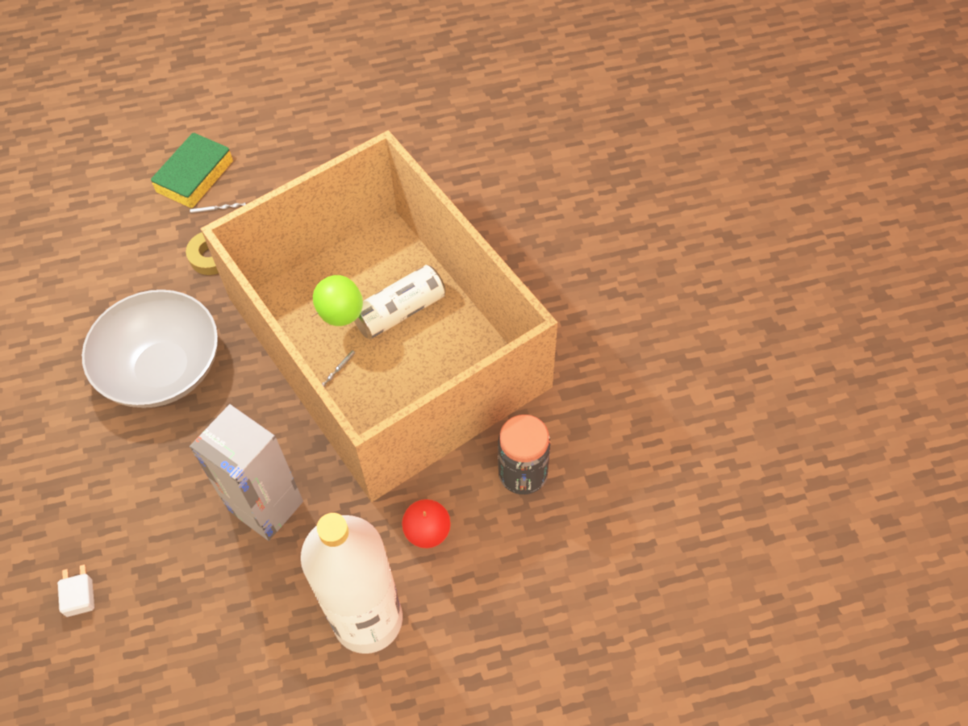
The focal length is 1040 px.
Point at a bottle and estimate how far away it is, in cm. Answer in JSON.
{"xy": [352, 582], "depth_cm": 107.5}
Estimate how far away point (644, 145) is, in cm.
168.7
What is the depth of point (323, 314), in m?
1.42
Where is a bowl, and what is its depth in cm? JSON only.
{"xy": [150, 348], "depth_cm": 150.4}
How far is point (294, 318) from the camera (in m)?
1.53
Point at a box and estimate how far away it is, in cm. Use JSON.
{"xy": [248, 471], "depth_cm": 120.2}
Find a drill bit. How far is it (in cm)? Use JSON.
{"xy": [339, 367], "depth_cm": 147.6}
